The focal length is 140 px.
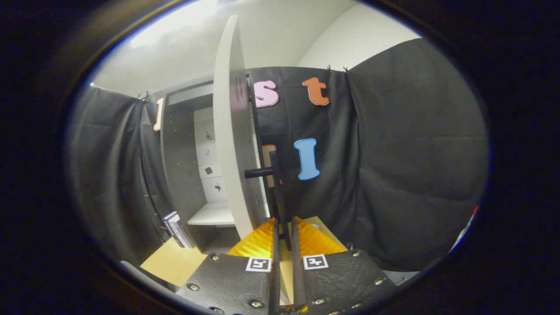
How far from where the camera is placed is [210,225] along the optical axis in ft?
2.13

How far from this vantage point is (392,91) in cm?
58.1

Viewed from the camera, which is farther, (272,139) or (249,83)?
(272,139)

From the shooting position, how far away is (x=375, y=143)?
2.780 feet

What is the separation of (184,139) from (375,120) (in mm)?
1150

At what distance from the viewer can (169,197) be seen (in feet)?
2.56

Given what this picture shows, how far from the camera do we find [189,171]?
1.905ft

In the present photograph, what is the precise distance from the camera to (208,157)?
0.71 meters

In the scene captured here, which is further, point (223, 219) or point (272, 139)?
point (272, 139)

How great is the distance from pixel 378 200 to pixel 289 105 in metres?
1.01

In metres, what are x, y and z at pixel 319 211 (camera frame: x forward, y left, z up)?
(1.037, -0.282, -0.433)

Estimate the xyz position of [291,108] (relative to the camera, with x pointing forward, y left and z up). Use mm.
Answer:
(892, -54, 416)

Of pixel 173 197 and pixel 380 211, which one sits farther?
pixel 380 211

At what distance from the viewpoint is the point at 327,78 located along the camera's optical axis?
0.91 meters

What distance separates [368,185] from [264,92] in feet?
3.54

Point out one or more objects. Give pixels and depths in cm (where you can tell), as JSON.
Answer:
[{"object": "dark bar handle", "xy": [278, 192]}, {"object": "tabletop", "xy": [175, 262]}, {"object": "pale shelf", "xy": [212, 215], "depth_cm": 52.7}]

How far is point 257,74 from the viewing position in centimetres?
82.2

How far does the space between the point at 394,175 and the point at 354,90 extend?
78.7cm
